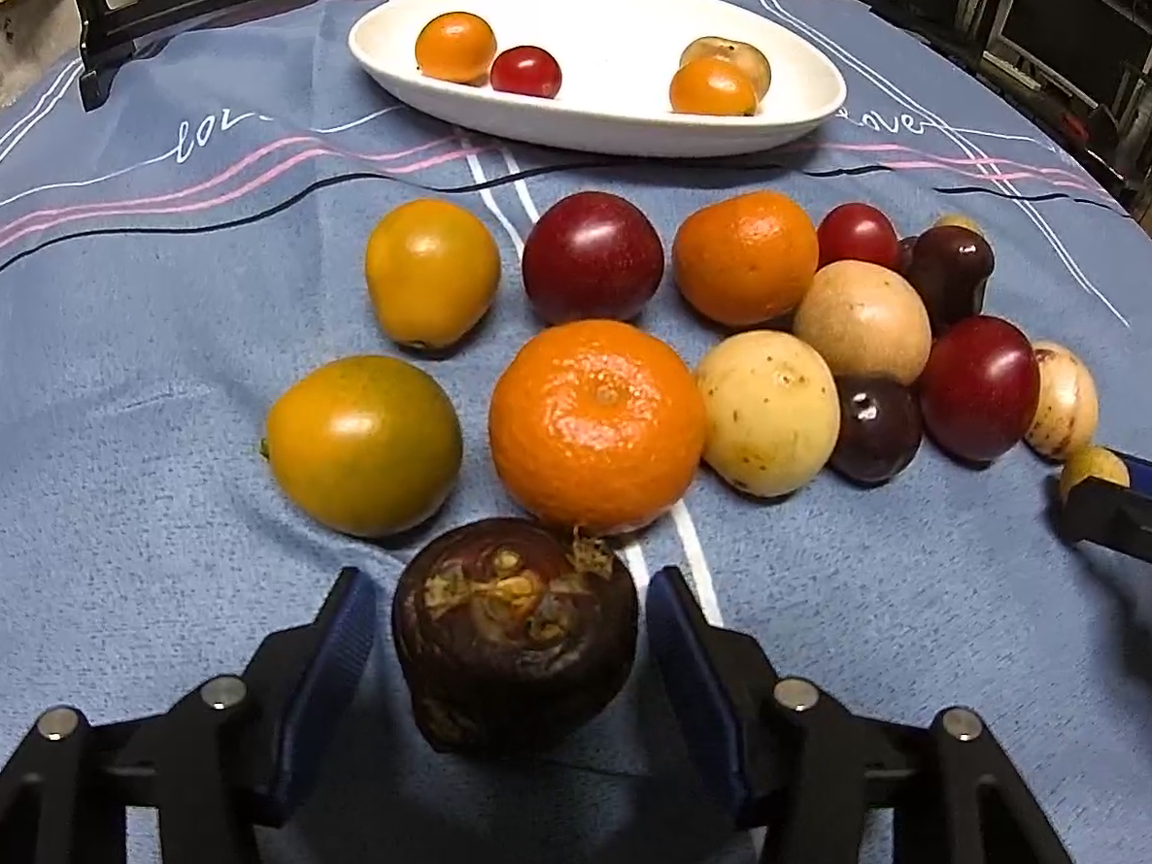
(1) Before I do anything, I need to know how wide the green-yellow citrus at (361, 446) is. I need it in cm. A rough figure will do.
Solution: Best guess: 4 cm.
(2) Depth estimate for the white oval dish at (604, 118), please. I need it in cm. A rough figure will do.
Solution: The camera is 18 cm from the white oval dish at (604, 118).
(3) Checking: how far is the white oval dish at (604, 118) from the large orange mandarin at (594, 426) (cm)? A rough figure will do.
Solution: Estimated: 13 cm.
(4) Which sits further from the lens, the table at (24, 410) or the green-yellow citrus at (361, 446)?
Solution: the table
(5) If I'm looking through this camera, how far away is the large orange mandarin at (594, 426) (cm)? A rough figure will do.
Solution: Maybe 11 cm.
